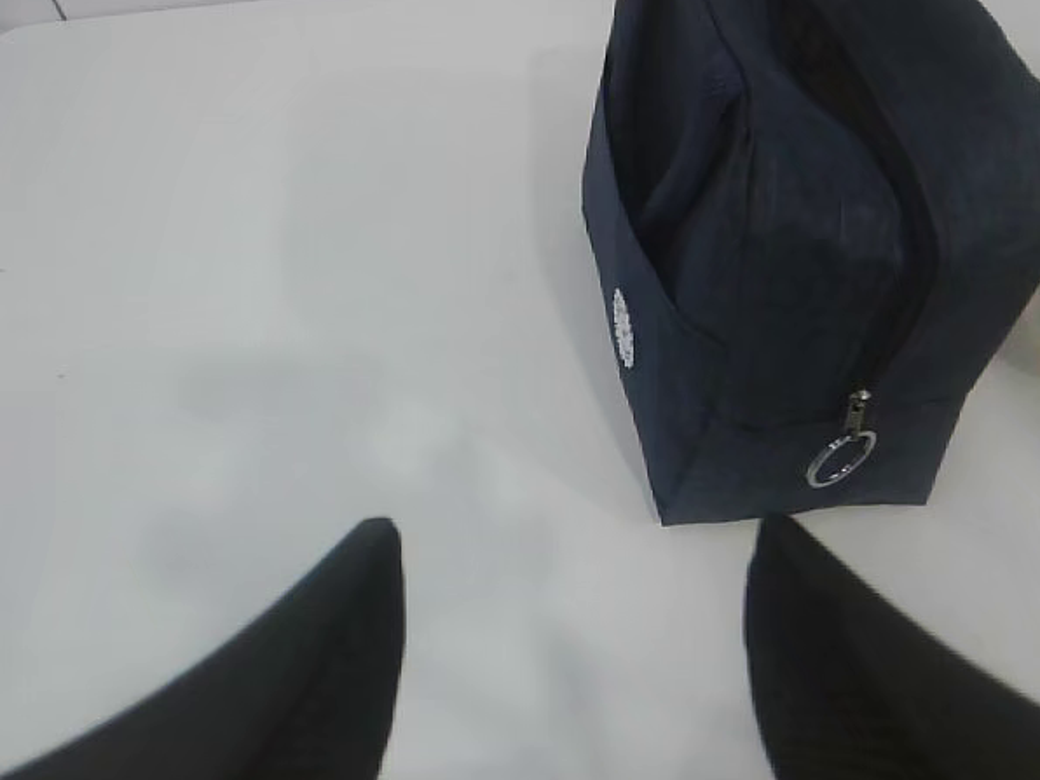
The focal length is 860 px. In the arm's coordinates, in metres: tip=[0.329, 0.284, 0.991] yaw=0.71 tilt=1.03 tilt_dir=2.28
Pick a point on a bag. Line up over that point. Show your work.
Bag: at (822, 222)
Going straight down, the gripper lands: below the image
Error right in the image ≈ 0.072 m
Error up in the image ≈ 0.133 m
Image right, in the arm's axes = (cos(yaw), sin(yaw)) = (cos(0.71), sin(0.71)) = (0.758, 0.652)
Image up, in the arm's axes = (-sin(yaw), cos(yaw)) = (-0.652, 0.758)
Move = error right × image right + error up × image up = 0.072 × (0.758, 0.652) + 0.133 × (-0.652, 0.758) = (-0.032, 0.148) m
New position = tip + move = (0.329, 0.284) + (-0.032, 0.148) = (0.297, 0.432) m
Distance to move = √((-0.032)² + 0.148²) = 0.151 m
Lined up already (within 0.02 m)? 0.151 ≥ 0.02, so no
